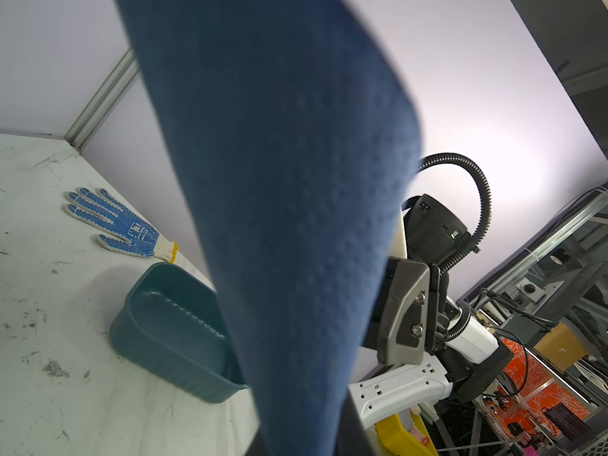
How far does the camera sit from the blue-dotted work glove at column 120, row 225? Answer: ~54.9 centimetres.
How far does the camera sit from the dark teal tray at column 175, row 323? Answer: ~49.2 centimetres.
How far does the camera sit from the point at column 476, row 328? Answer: ~36.0 centimetres.
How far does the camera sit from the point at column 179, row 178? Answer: ~6.5 centimetres.
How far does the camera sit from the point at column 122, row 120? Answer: ~65.6 centimetres.
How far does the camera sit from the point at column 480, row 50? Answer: ~59.4 centimetres.
